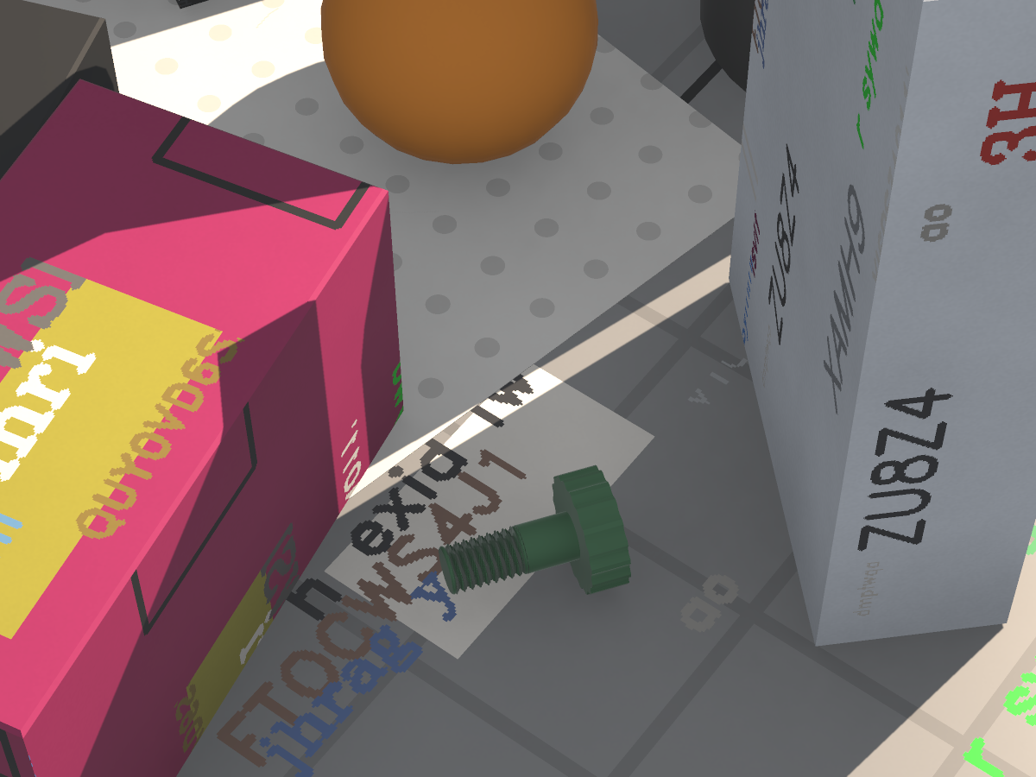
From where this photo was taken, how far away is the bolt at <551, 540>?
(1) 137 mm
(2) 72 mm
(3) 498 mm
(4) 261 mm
(3) 498 mm

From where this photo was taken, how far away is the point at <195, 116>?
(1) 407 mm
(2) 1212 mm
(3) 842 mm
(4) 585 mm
(4) 585 mm

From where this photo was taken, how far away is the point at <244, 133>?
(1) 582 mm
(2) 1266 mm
(1) 582 mm

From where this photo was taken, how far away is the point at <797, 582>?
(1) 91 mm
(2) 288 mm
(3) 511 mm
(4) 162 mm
(3) 511 mm

